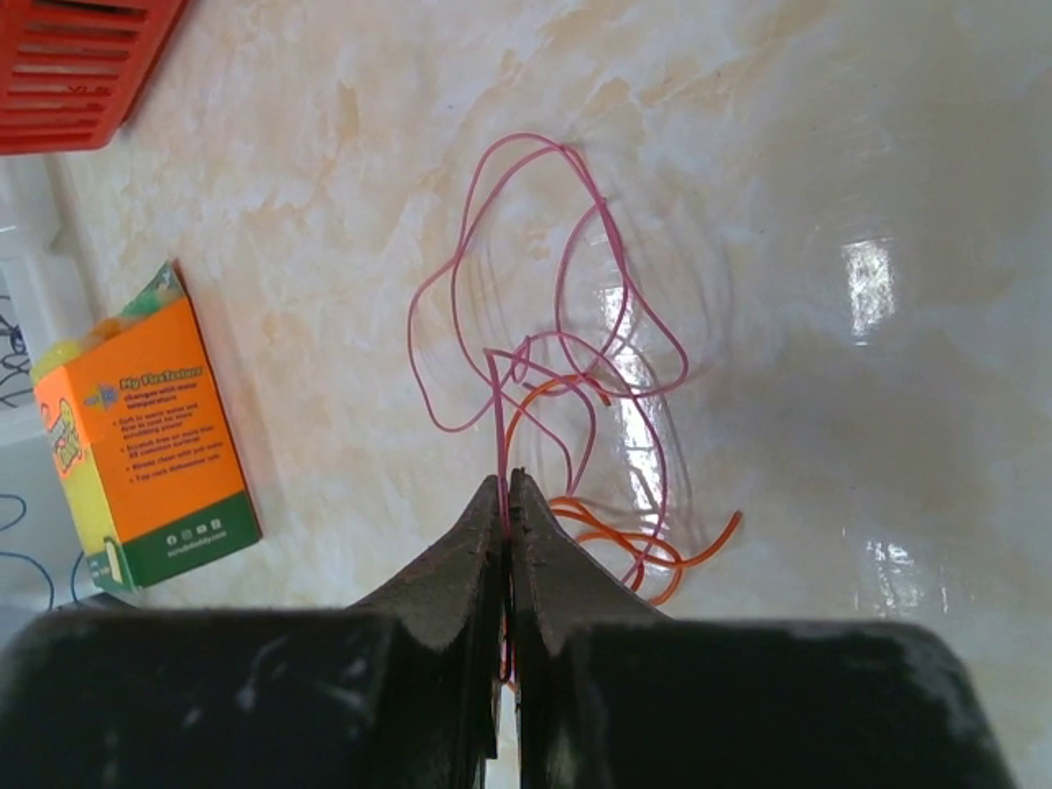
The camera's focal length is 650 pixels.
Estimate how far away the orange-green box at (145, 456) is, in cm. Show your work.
True size ≈ 12.0 cm
Edges: (109, 339), (181, 571)
Size in the image = √((181 - 109)² + (571 - 339)²) = 243 px
Depth = focal length × true size / size in the image = 650 × 12.0 / 243 = 32.1 cm
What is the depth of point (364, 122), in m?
0.226
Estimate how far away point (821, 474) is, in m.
0.150
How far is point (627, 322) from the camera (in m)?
0.175
